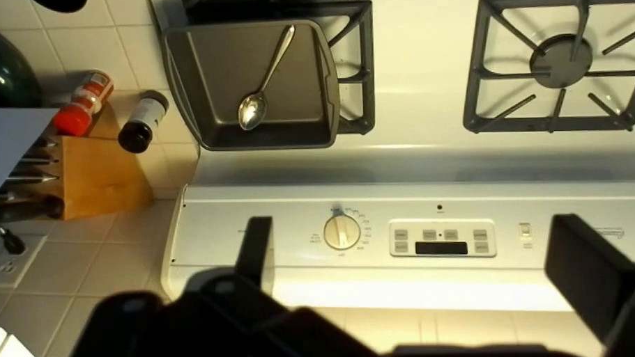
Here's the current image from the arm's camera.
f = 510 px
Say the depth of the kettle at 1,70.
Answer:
75.2 cm.
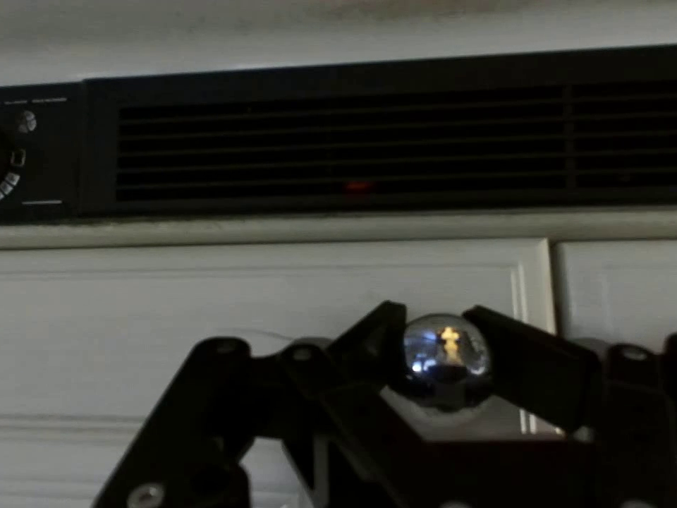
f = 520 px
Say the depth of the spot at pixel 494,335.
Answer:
14.8 cm.
